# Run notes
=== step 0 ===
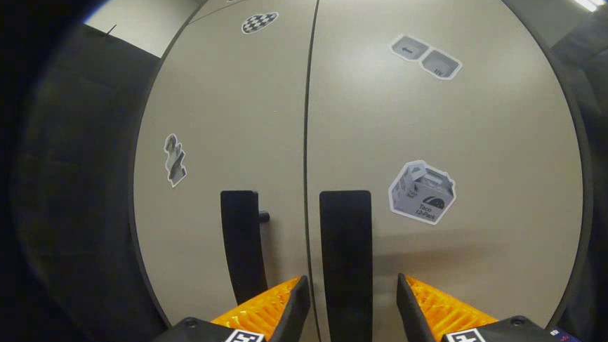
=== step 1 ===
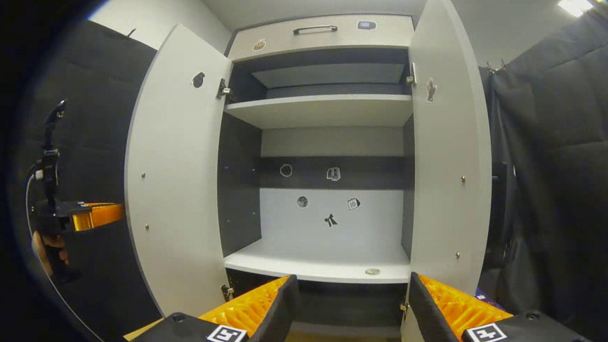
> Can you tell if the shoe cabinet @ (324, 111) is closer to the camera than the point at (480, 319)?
Nope
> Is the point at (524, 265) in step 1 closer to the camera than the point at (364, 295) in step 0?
Nope
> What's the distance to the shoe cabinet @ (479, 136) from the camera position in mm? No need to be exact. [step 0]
Approx. 129 mm
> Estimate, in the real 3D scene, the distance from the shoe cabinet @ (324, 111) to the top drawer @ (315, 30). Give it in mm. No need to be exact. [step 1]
Approx. 166 mm
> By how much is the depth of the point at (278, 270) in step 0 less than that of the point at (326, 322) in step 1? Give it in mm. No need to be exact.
164 mm
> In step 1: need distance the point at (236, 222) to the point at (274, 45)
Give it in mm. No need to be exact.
Approx. 359 mm
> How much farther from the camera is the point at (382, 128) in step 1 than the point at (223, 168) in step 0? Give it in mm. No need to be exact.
223 mm
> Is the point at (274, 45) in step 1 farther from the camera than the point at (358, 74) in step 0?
Yep
